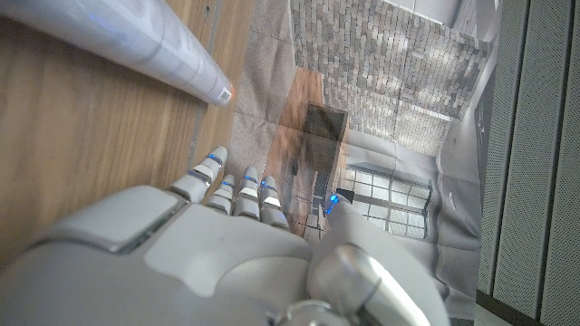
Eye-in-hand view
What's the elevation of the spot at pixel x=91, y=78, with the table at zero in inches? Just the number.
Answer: 0.0
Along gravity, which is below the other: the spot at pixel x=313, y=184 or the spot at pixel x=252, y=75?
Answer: spot at pixel x=252, y=75
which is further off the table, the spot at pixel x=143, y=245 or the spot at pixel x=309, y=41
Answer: spot at pixel x=309, y=41
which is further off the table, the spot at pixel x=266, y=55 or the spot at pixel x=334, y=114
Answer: spot at pixel x=334, y=114
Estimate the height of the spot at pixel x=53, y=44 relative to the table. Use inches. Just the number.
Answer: 0.0
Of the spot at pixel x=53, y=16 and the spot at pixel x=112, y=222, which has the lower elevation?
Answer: spot at pixel x=53, y=16
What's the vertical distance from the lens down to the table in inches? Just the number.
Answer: 3.7
